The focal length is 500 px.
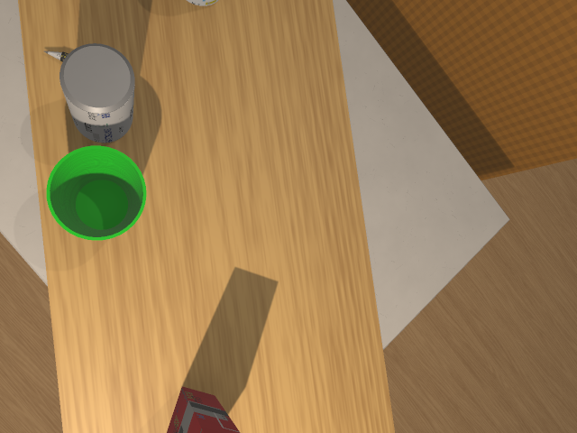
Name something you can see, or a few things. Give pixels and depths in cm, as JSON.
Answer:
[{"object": "can", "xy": [98, 91], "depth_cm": 43.9}, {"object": "cup", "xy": [96, 193], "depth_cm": 54.1}]

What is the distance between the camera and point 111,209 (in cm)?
54.5

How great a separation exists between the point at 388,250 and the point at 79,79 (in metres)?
0.420

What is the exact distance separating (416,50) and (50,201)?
0.672 meters

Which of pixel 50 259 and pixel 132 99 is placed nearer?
pixel 132 99

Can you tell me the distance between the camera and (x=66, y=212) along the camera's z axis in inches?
19.00

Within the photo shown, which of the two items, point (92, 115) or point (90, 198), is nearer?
point (92, 115)

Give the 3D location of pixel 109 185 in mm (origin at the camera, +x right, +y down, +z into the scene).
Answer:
(-201, -35, 546)

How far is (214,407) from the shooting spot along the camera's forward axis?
1.660 ft

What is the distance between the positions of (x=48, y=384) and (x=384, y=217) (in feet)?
3.640

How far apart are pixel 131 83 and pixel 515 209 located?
1697 mm

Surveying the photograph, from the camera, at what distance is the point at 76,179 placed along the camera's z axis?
50.4cm

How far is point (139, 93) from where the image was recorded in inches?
22.46

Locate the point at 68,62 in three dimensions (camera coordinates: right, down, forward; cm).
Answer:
(-19.7, -13.8, 43.3)

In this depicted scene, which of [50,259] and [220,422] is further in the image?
[50,259]

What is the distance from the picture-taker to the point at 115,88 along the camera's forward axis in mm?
444

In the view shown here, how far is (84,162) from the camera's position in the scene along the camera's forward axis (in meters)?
0.479

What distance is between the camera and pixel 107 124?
481 mm
